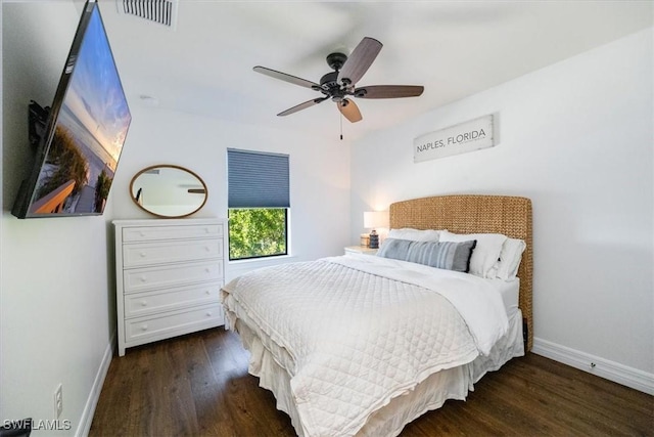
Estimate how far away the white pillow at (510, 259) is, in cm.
236.7
